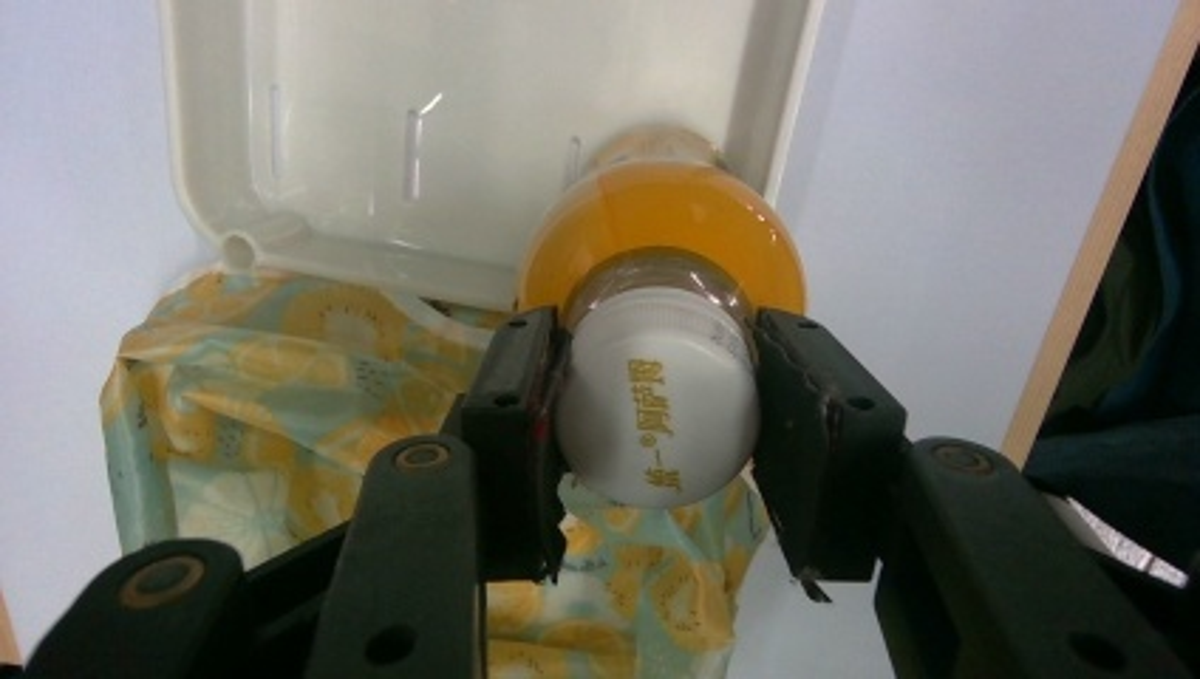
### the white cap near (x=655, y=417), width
Approximately 2.9 centimeters

